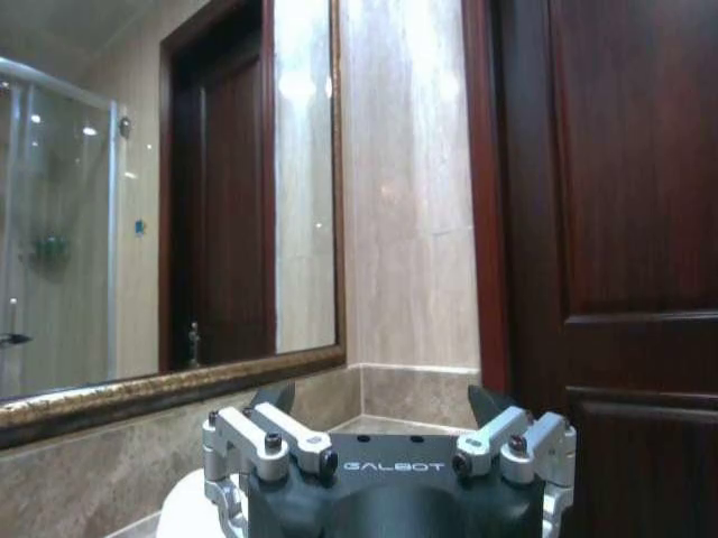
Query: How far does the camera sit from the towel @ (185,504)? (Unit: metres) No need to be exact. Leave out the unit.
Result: 0.55
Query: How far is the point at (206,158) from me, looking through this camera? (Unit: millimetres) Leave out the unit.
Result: 1840
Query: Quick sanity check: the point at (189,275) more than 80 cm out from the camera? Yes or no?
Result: yes
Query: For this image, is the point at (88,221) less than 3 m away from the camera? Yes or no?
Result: yes
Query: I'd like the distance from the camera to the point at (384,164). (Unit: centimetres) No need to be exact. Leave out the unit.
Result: 119
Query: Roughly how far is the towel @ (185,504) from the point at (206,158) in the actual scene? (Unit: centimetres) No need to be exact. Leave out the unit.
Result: 156
